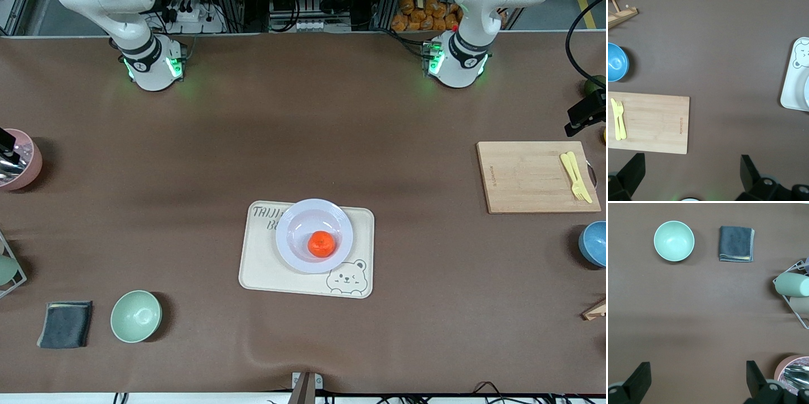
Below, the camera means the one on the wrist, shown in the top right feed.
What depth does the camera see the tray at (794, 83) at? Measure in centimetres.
63.2 centimetres

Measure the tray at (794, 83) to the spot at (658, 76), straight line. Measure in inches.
20.5 inches

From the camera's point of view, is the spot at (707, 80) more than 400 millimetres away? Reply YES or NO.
YES

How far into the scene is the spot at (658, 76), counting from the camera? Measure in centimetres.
62.2 centimetres

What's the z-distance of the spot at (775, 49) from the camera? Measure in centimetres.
61.3 centimetres

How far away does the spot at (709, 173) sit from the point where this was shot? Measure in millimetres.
692 millimetres

